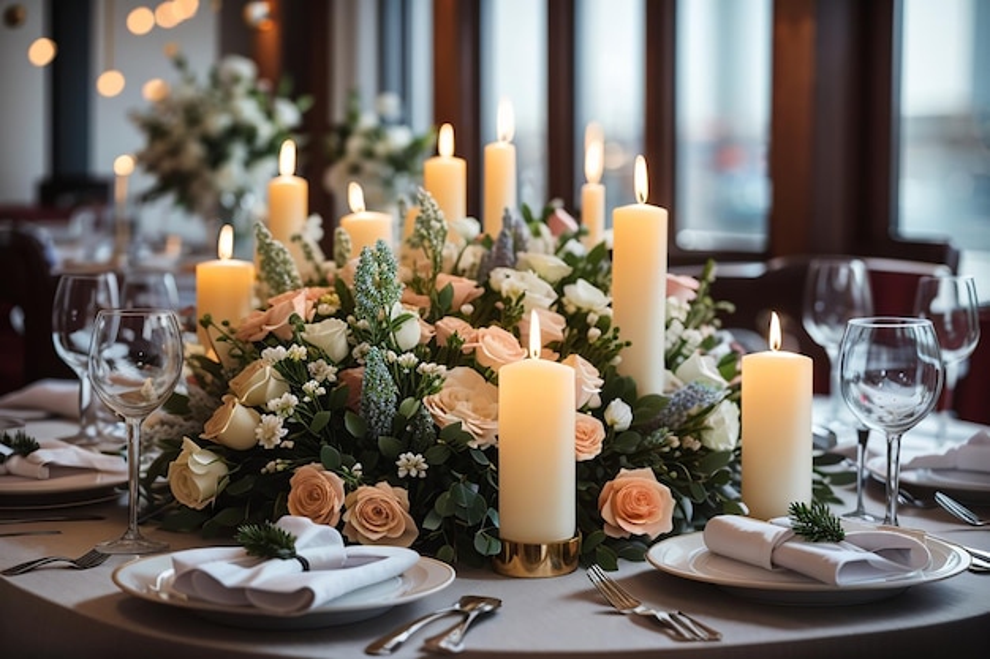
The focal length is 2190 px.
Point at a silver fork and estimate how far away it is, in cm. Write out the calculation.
Location: (638, 607)
Endpoints: (589, 577), (720, 639)
Apparent span = sqrt((720 - 589)^2 + (639 - 577)^2) = 145 px
Physical span: about 11.6 cm
Depth = focal length * physical span / apparent span = 2190 * 11.6 / 145 = 175.2 cm
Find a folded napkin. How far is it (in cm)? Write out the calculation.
Location: (287, 576)
Endpoints: (173, 582), (416, 560)
Apparent span = sqrt((416 - 173)^2 + (582 - 560)^2) = 244 px
Physical span: about 19.0 cm
Depth = focal length * physical span / apparent span = 2190 * 19.0 / 244 = 170.5 cm
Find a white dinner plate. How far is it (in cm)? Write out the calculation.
Location: (329, 613)
Endpoints: (114, 582), (443, 588)
Apparent span = sqrt((443 - 114)^2 + (588 - 582)^2) = 329 px
Physical span: about 26.0 cm
Depth = focal length * physical span / apparent span = 2190 * 26.0 / 329 = 173.1 cm
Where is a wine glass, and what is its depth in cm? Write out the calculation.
Location: (136, 391)
Endpoints: (130, 552), (136, 308)
Apparent span = sqrt((136 - 130)^2 + (552 - 308)^2) = 244 px
Physical span: about 21.3 cm
Depth = focal length * physical span / apparent span = 2190 * 21.3 / 244 = 191.2 cm
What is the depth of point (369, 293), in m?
1.956
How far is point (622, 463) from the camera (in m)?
2.009
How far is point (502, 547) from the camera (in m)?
1.867
